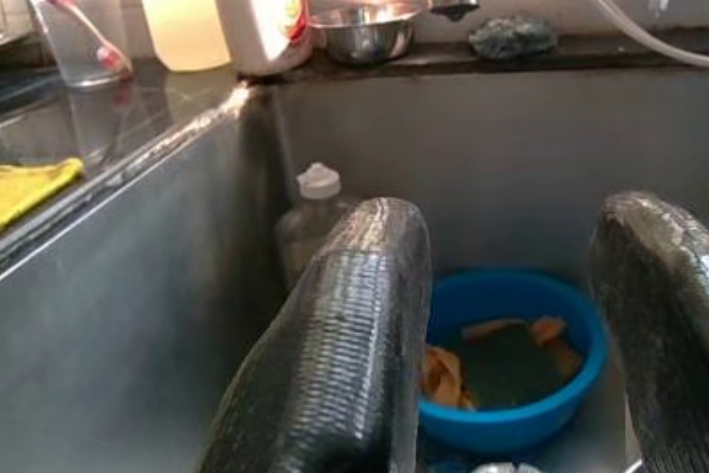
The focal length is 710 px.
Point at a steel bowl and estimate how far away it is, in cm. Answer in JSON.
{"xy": [361, 36], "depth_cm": 52.8}
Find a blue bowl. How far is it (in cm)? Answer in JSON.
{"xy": [500, 294], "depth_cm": 56.1}
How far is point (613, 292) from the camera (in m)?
0.09
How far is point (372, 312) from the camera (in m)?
0.07
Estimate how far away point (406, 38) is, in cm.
53.5
